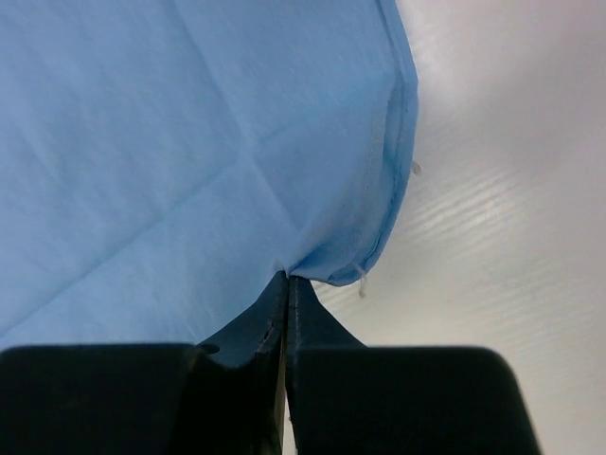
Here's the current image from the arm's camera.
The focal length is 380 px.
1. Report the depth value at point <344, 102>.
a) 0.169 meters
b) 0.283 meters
a) 0.169 meters
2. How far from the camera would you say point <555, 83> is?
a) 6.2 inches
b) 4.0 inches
a) 6.2 inches
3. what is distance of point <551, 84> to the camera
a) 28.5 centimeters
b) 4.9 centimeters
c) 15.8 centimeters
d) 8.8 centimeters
c) 15.8 centimeters
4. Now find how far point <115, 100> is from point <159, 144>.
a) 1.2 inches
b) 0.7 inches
a) 1.2 inches
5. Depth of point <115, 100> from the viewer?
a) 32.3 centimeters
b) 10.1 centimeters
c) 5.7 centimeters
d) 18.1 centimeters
d) 18.1 centimeters
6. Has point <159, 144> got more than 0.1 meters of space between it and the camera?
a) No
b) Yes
b) Yes
